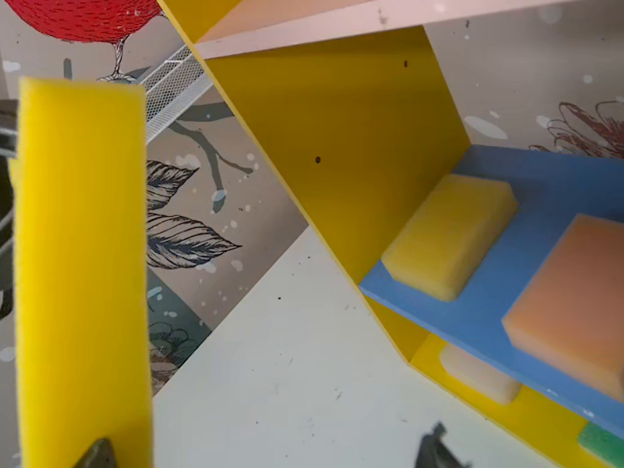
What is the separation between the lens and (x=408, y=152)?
0.463m

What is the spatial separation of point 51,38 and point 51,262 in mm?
654

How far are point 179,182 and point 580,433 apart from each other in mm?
608

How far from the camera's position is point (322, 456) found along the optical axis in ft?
1.741

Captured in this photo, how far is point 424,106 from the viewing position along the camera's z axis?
1.511 feet

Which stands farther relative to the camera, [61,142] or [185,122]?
[185,122]

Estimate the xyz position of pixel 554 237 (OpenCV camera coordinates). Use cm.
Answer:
(19.2, 0.1, 38.9)

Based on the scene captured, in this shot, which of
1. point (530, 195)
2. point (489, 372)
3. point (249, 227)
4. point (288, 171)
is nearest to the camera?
point (288, 171)

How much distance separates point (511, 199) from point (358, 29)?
282mm

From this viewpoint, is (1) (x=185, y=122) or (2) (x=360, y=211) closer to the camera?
(2) (x=360, y=211)

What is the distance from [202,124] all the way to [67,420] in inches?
27.64

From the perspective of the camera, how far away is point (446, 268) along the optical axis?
38.8 cm

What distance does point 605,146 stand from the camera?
57.3 cm

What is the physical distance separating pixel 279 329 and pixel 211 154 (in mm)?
301

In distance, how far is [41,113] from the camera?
8.7cm

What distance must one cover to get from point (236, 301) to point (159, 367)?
17.7 centimetres

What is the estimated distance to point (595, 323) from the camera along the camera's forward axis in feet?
0.978

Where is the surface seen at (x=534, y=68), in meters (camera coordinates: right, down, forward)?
(0.264, -0.189, 0.564)

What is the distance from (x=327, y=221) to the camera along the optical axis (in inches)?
16.74

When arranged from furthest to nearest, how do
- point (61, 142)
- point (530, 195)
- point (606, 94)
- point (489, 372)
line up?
point (606, 94) → point (489, 372) → point (530, 195) → point (61, 142)

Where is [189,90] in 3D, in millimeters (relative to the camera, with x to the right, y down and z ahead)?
(-184, -200, 644)

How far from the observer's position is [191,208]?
772 mm

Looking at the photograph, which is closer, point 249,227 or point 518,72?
point 518,72
